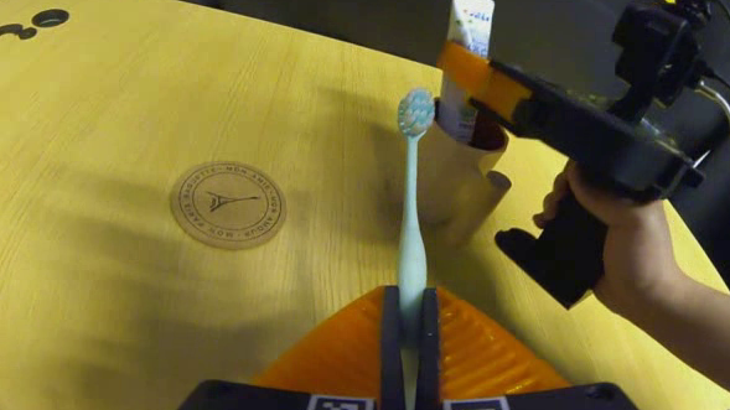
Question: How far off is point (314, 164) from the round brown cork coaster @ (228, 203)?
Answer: ~9.1 centimeters.

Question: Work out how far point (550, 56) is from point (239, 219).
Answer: ~54.1 centimeters.

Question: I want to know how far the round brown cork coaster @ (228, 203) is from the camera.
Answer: ~27.9 centimeters.

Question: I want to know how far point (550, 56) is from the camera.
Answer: ~53.8 centimeters.

